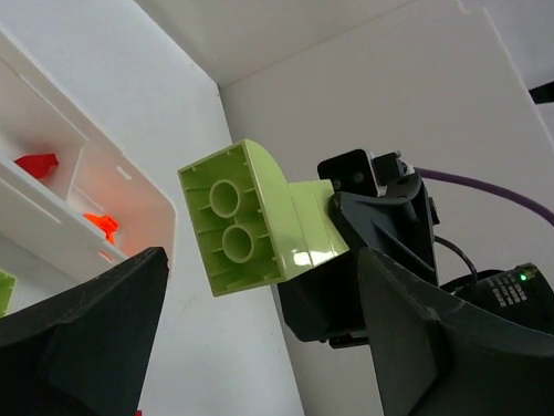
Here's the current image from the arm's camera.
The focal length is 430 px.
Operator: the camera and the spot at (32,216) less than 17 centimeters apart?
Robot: No
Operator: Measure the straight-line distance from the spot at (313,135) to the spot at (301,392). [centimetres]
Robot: 48.2 centimeters
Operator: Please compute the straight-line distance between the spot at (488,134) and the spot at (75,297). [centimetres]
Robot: 79.6 centimeters
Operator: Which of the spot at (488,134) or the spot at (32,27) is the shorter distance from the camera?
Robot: The spot at (32,27)
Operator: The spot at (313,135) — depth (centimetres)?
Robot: 86.0 centimeters
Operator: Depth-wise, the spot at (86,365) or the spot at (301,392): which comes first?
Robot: The spot at (86,365)
